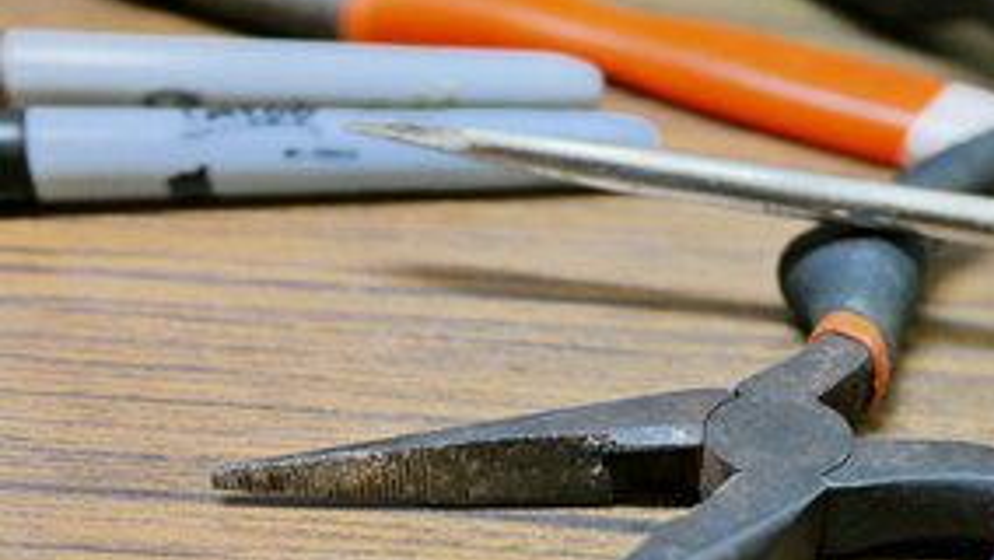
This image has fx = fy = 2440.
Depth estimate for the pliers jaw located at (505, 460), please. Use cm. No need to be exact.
About 25 centimeters

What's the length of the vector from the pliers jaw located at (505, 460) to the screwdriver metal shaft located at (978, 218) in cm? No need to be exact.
About 7 centimeters

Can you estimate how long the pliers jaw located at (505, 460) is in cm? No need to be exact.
About 5 centimeters

